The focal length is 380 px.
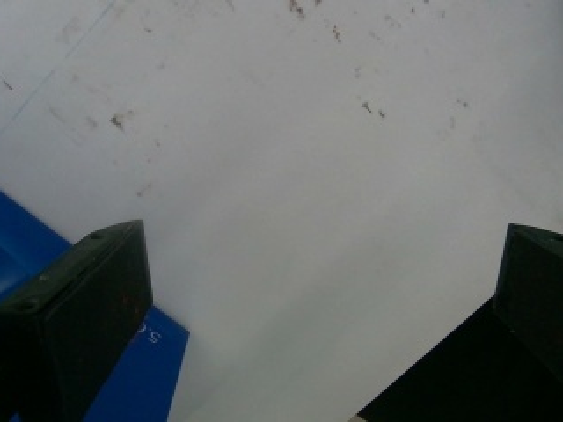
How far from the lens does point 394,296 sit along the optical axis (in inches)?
11.54

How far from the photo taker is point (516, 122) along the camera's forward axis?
26.9 centimetres

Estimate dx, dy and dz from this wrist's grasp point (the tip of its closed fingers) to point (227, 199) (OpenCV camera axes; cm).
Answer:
(-4.7, -1.5, 14.6)

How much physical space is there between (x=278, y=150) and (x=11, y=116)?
16.4 cm

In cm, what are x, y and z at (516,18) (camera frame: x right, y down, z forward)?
(15.6, -12.8, 25.1)

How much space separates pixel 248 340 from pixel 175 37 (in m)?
0.215

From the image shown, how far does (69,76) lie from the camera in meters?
0.227

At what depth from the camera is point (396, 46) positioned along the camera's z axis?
0.247m

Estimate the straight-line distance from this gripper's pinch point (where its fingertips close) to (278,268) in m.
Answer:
0.168

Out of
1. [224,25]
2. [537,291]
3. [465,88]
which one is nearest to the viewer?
[537,291]

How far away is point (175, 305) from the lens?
27.4 centimetres

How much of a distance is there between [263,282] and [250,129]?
10.9 cm

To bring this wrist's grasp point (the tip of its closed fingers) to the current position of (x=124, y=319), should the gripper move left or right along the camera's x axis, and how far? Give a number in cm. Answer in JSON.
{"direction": "left", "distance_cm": 4.4}

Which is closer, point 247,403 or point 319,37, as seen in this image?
point 319,37

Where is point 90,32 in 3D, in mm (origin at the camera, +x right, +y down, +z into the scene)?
(-111, -104, 222)

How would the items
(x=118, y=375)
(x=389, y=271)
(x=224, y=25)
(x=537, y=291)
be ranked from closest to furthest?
1. (x=537, y=291)
2. (x=118, y=375)
3. (x=224, y=25)
4. (x=389, y=271)

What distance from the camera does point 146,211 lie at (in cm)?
25.4

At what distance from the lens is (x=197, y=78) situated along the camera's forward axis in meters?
0.236

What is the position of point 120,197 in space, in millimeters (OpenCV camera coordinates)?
(-105, -9, 249)

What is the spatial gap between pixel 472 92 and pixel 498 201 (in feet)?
0.273

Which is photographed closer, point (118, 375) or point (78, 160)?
point (118, 375)

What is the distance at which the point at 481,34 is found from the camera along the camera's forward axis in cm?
25.1

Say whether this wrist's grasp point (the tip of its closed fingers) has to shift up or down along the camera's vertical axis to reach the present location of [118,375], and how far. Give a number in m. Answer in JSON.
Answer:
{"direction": "down", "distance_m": 0.078}

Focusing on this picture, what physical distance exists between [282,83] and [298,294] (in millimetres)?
150

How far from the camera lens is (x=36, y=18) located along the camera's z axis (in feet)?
0.714

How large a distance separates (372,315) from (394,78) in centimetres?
17.5
